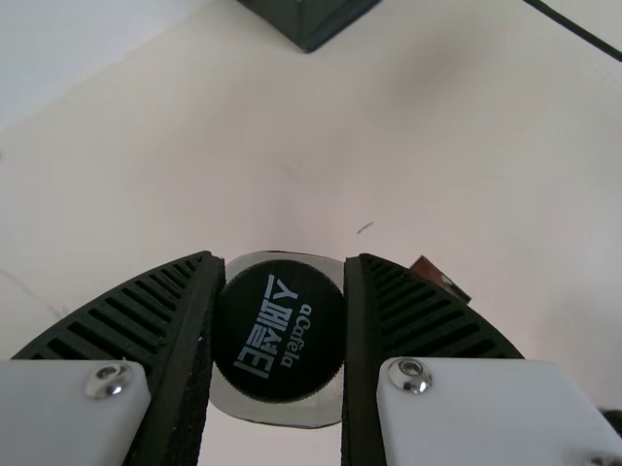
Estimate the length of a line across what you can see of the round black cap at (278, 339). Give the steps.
True size ~ 3.7 cm
Edge pixels: (278, 260), (278, 401)
Size in pixels = 401 - 260 = 141 px
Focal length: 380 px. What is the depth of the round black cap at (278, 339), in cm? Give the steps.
Depth = focal length * true size / size in pixels = 380 * 3.7 / 141 = 10.0 cm
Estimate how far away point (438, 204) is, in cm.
37.7
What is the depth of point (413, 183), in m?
0.383
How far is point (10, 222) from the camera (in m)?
0.336
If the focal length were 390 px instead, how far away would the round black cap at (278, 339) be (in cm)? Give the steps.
Depth = focal length * true size / size in pixels = 390 * 3.7 / 141 = 10.2 cm
